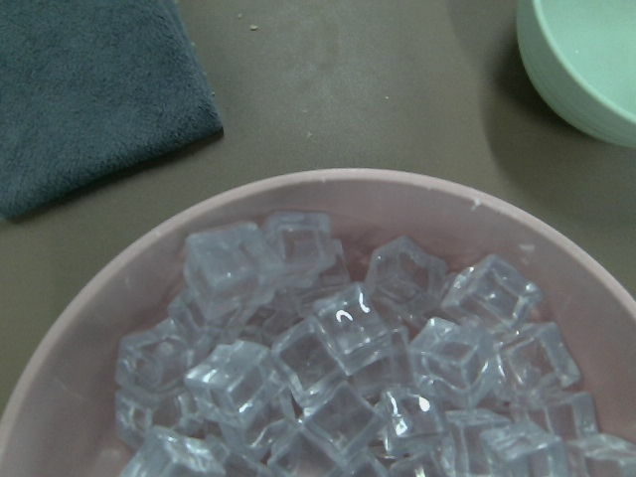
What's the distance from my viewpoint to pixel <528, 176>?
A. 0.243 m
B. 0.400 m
A
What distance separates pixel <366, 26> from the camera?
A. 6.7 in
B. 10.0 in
B
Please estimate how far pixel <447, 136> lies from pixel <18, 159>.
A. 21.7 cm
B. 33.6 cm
A
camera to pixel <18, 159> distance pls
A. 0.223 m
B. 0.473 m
A
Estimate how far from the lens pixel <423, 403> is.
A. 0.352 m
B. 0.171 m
B
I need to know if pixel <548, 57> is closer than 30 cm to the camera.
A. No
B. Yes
B
